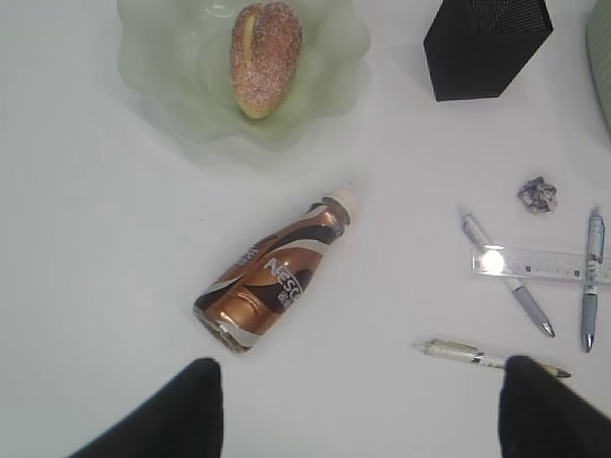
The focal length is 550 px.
Do we move right or left to line up with the ruler at [498, 260]?
right
Is the bread at [267, 28] less than 87 centimetres away from the gripper tips or not? Yes or no?
yes
How much further along its pointing direction must the tool tip go to reach the level of the ruler at [498, 260] in cm?
38.9 centimetres
